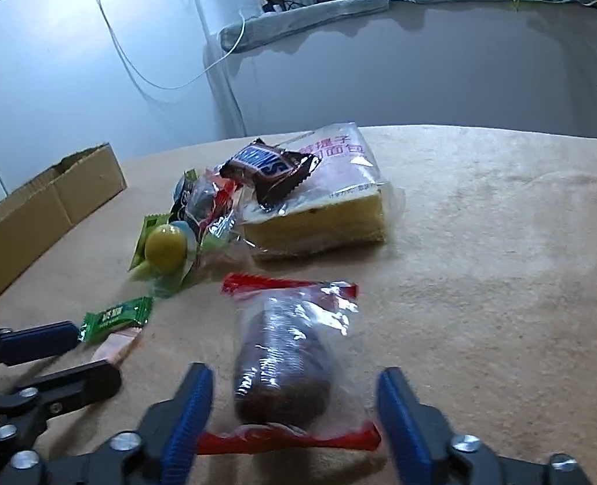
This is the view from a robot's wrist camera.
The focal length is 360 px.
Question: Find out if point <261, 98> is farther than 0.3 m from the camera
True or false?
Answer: True

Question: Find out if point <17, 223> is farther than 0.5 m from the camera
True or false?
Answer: False

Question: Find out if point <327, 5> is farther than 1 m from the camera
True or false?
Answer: False

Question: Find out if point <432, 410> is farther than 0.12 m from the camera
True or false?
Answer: False

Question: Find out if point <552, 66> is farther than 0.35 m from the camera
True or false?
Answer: True

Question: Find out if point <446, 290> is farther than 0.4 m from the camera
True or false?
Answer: False

